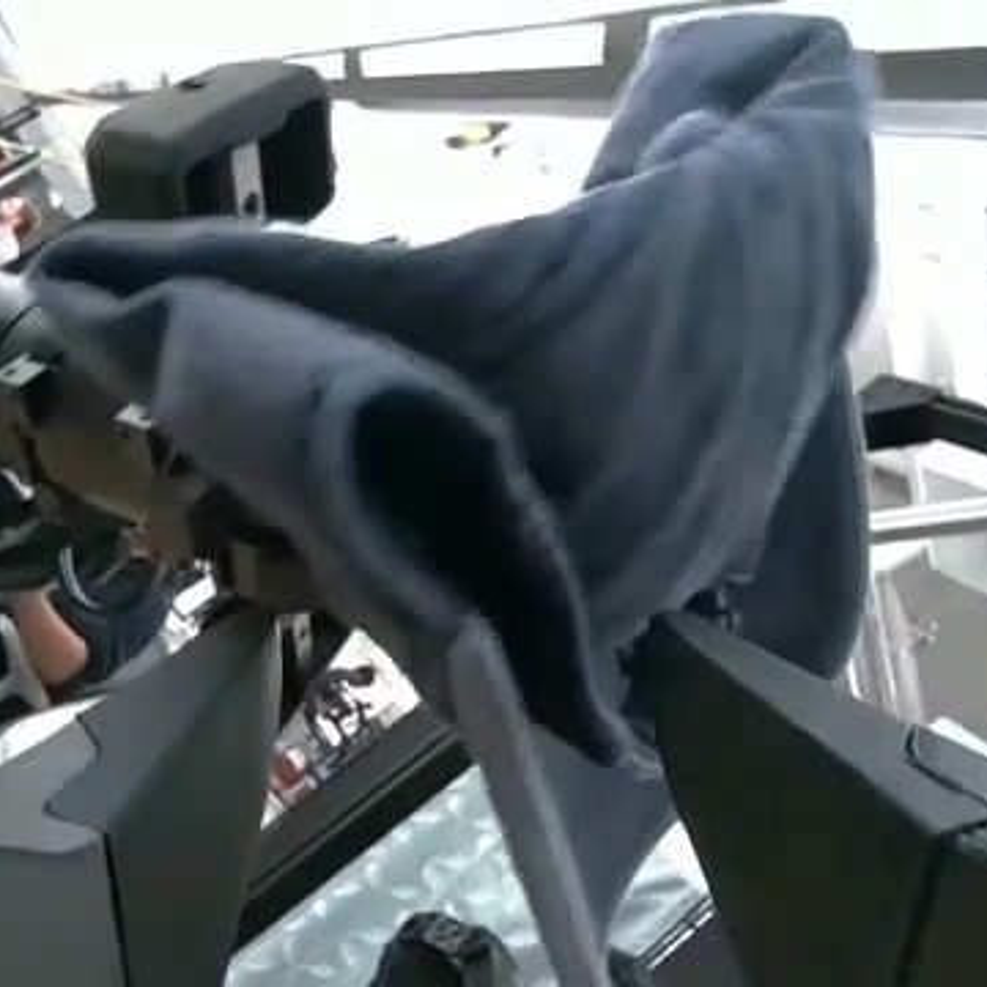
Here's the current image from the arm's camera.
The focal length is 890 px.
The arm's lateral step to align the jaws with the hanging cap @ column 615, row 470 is 0.019 metres to the right.
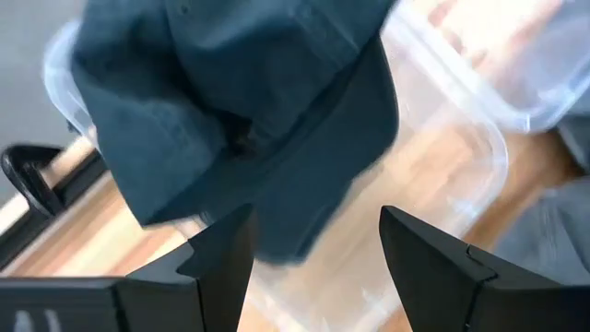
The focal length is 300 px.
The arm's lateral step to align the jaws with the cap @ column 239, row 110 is 0.048 metres to the left.
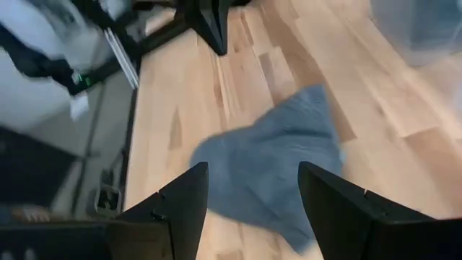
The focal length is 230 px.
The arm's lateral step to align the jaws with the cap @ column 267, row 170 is 0.026 metres to the right.
